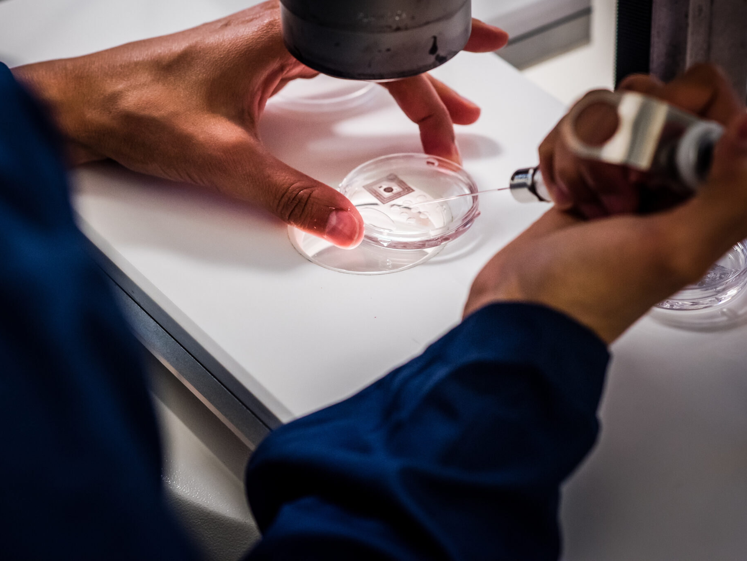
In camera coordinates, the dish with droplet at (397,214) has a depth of 64 cm.
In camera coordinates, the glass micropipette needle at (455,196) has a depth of 65 cm.
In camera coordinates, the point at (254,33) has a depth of 67 cm.
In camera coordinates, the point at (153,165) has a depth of 65 cm.
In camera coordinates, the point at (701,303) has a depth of 59 cm.
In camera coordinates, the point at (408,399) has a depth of 52 cm.
